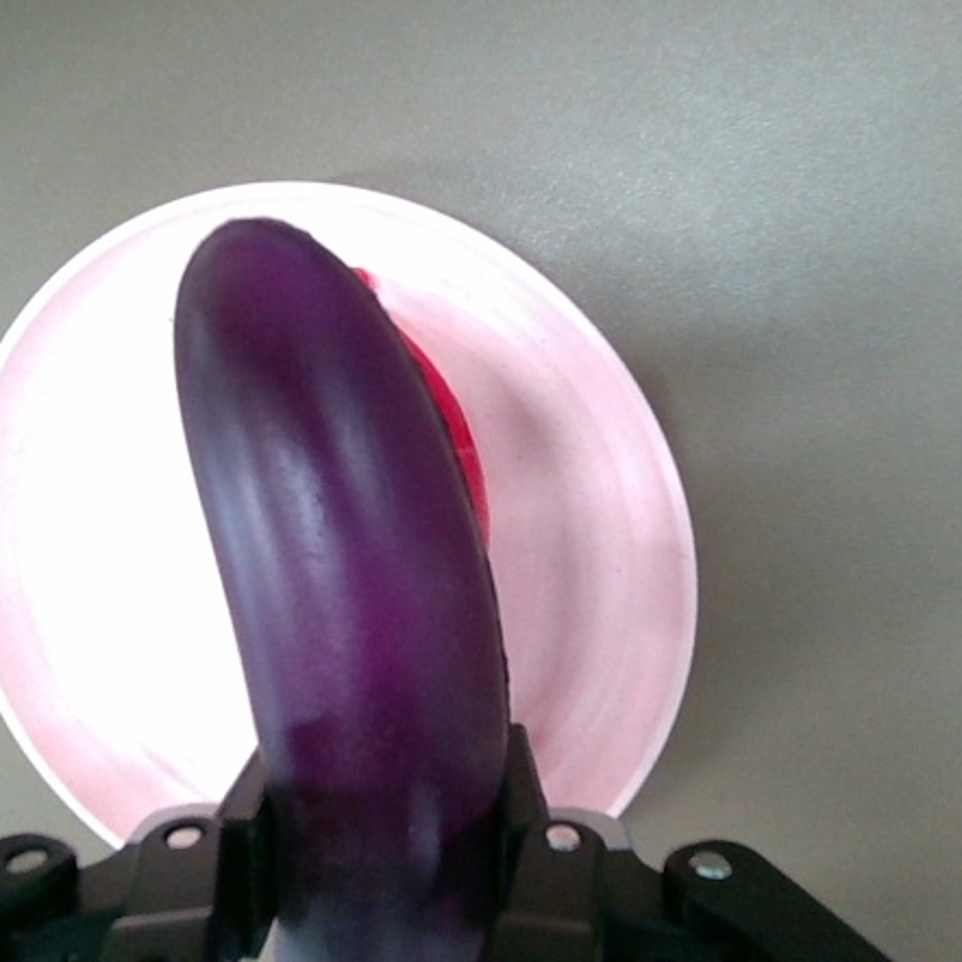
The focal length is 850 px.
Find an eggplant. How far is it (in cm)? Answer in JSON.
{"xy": [323, 460], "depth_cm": 11.8}
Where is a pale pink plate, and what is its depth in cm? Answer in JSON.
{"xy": [101, 634], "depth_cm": 24.8}
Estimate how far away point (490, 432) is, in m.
0.218
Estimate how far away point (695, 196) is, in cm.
20.5
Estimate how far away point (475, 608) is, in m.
0.128
